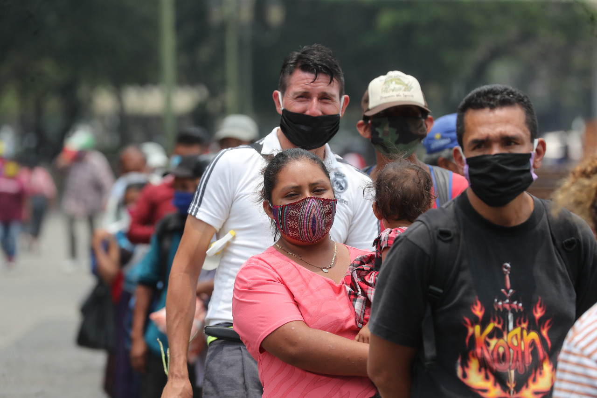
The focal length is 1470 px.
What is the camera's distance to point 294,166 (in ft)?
18.4

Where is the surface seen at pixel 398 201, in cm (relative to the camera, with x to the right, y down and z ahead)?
(34, 1, 499)

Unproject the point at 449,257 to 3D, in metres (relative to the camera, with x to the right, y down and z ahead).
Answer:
(0.42, 0.16, 4.04)

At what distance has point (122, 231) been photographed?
12.8 metres

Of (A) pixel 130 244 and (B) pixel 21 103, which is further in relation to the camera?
(B) pixel 21 103

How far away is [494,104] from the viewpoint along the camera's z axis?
4.25 m

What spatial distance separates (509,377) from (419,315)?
30cm

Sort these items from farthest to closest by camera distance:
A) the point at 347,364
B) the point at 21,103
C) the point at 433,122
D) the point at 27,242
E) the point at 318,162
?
the point at 21,103 > the point at 27,242 > the point at 433,122 > the point at 318,162 > the point at 347,364

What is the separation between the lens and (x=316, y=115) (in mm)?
6668

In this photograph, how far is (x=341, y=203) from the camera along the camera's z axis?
652cm

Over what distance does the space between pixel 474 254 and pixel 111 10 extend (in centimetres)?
5178

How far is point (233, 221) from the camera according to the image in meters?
6.42

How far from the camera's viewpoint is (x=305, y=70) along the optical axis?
6684 millimetres

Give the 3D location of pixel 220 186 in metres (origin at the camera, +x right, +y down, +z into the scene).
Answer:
(-0.34, -0.05, 6.38)

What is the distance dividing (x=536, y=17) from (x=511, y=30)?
5.45 metres

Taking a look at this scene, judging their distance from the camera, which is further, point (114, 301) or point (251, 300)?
point (114, 301)

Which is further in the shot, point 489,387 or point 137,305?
point 137,305

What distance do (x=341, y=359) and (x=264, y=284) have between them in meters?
0.42

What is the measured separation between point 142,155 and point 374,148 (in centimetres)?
1017

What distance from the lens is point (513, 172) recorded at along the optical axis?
412 cm

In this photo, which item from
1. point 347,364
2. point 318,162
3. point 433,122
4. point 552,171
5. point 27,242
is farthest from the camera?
point 27,242

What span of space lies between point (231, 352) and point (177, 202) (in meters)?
3.89

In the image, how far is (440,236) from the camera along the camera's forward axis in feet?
13.3
